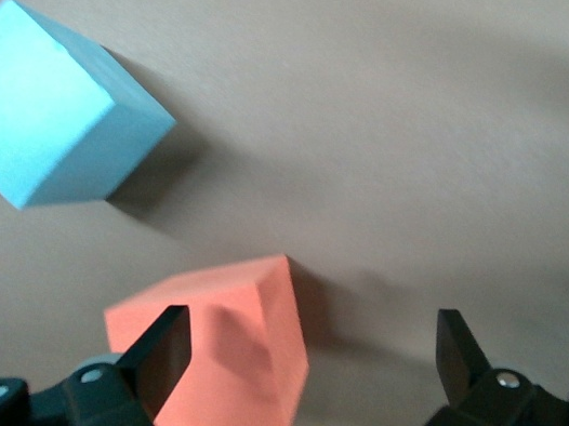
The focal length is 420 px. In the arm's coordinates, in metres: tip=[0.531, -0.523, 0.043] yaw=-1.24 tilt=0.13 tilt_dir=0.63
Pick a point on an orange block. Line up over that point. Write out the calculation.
Orange block: pixel (245, 377)
Spot straight below the gripper: (325, 295)
Error right in the picture ≈ -0.025 m
Error up in the picture ≈ -0.015 m
Picture right, in the arm's axes = (cos(yaw), sin(yaw)) = (cos(-1.24), sin(-1.24)) = (0.325, -0.946)
Picture up, in the arm's axes = (-sin(yaw), cos(yaw)) = (0.946, 0.325)
Move = error right × picture right + error up × picture up = -0.025 × (0.325, -0.946) + (-0.015) × (0.946, 0.325) = (-0.022, 0.019) m
Goal = tip + move = (0.531, -0.523) + (-0.022, 0.019) = (0.509, -0.504) m
Length of the move = √((-0.022)² + 0.019²) = 0.029 m
Lined up before moving (within 0.02 m)? 0.029 ≥ 0.02, so no
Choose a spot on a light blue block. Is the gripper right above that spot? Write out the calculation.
Light blue block: pixel (76, 123)
Spot straight below the gripper: (325, 295)
Error right in the picture ≈ -0.091 m
Error up in the picture ≈ 0.082 m
Picture right, in the arm's axes = (cos(yaw), sin(yaw)) = (cos(-1.24), sin(-1.24)) = (0.325, -0.946)
Picture up, in the arm's axes = (-sin(yaw), cos(yaw)) = (0.946, 0.325)
Move = error right × picture right + error up × picture up = -0.091 × (0.325, -0.946) + 0.082 × (0.946, 0.325) = (0.048, 0.113) m
Goal = tip + move = (0.531, -0.523) + (0.048, 0.113) = (0.579, -0.410) m
Length of the move = √(0.048² + 0.113²) = 0.123 m
Lined up (within 0.02 m)? 0.123 ≥ 0.02, so no
